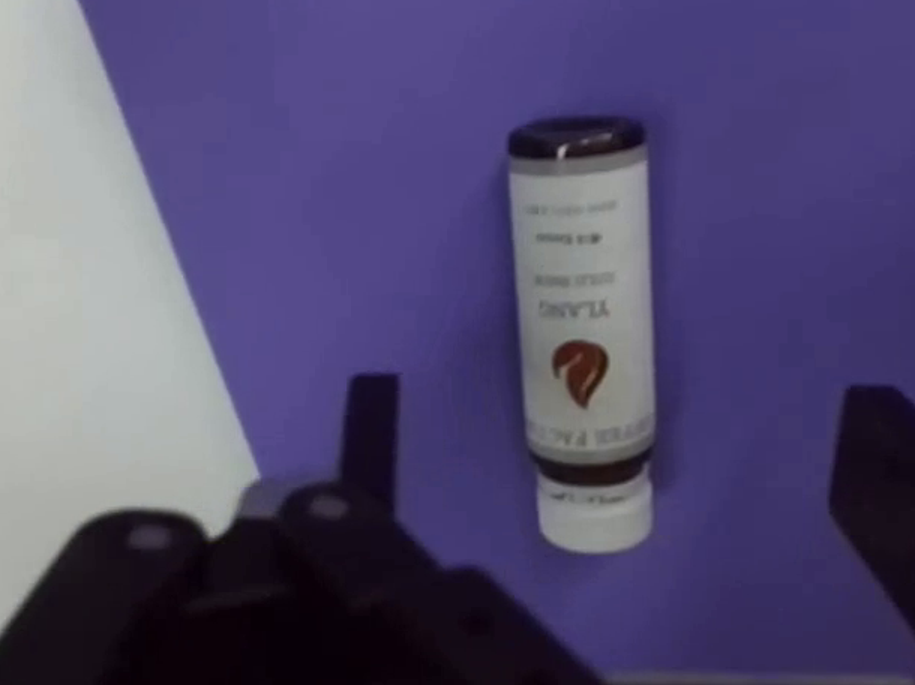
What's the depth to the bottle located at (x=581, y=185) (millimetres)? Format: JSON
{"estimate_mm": 190}
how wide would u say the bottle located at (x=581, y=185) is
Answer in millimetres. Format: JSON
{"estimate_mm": 24}
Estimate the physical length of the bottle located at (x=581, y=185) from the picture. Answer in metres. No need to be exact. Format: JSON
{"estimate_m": 0.09}
